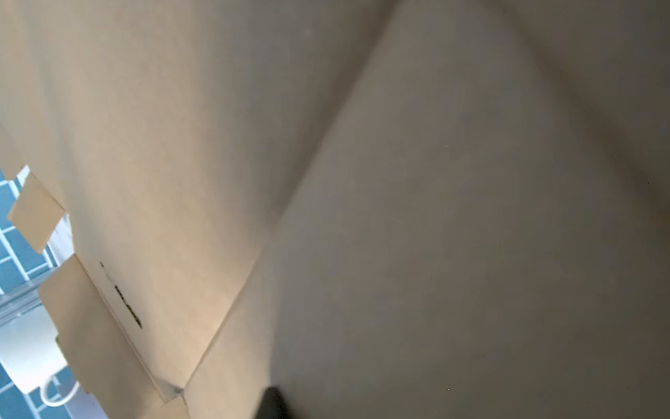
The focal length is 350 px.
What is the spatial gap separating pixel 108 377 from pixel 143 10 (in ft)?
0.994

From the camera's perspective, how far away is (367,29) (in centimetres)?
4.6

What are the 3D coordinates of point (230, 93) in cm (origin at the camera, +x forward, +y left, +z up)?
(6.5, 2.0, 2.1)

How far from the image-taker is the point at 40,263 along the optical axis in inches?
23.63

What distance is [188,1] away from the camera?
6.0cm

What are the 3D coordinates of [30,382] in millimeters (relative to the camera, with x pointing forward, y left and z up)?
(371, 358, -190)

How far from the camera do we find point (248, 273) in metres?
0.094

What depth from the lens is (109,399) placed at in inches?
10.48

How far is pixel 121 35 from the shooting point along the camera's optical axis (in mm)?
76

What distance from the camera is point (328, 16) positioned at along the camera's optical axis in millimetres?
47

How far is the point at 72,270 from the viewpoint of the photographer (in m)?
0.290

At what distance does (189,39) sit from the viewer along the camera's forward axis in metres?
0.064

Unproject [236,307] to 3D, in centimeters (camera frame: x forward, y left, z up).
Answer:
(10.7, 3.1, -2.9)
